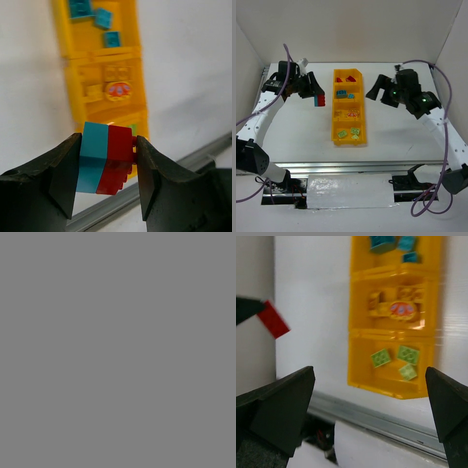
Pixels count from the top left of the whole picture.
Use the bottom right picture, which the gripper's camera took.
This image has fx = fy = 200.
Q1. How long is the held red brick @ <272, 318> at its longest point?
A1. 2.0 inches

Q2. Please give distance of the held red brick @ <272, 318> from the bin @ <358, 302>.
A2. 7.2 inches

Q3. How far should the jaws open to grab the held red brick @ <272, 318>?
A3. 1.1 inches

